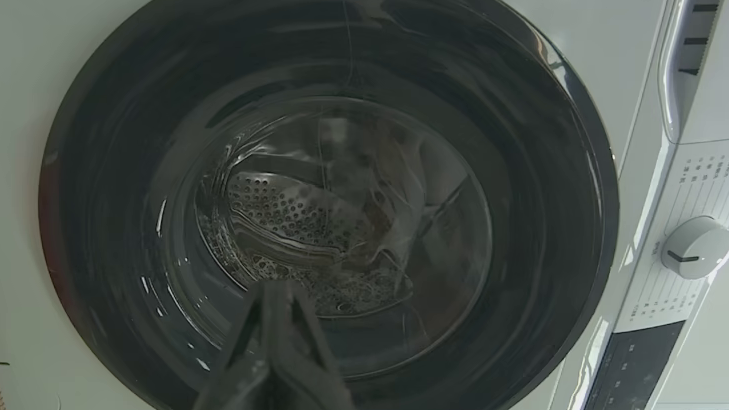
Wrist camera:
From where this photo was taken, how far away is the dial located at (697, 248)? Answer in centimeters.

Approx. 46.8 centimeters

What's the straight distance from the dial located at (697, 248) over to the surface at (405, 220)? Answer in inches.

Approx. 9.8 inches

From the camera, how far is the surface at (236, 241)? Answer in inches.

Approx. 18.7 inches

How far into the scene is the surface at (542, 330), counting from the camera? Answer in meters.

Approx. 0.447 meters

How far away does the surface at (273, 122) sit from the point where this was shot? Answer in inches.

Approx. 16.5 inches

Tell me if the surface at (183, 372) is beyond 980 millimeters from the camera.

No

